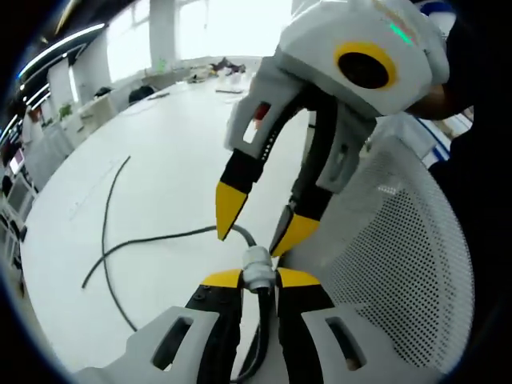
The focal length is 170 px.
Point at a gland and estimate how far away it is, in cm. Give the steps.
Position in the image: (258, 268)
Edges: (242, 269), (274, 269)
Size in the image = 274 − 242 = 32 px
Real size ≈ 2.0 cm
Depth = focal length × real size ÷ size in the image = 170 × 2.0 ÷ 32 = 10.6 cm
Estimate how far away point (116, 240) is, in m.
0.255
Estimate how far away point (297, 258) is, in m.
0.268
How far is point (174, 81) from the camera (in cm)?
185.6
